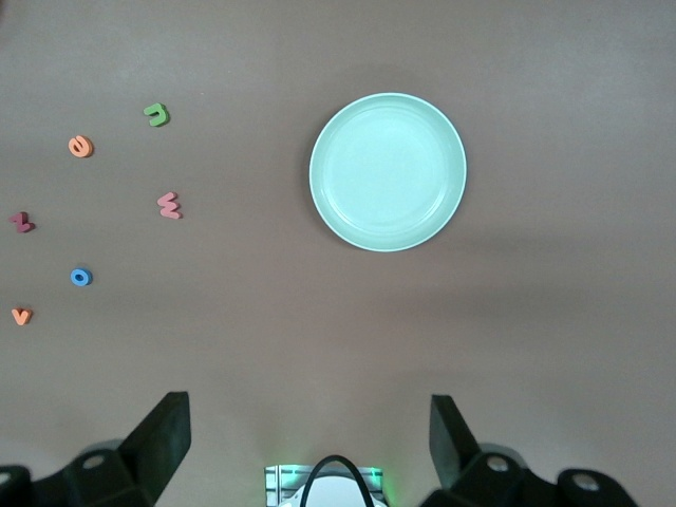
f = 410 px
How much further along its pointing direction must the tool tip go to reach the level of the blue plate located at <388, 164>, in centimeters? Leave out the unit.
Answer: 38.7
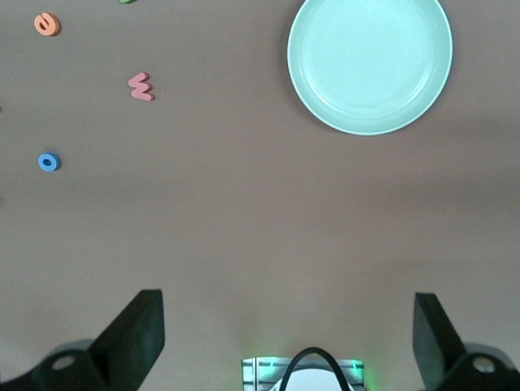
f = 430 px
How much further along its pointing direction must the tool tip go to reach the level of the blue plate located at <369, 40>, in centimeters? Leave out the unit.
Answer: 38.3
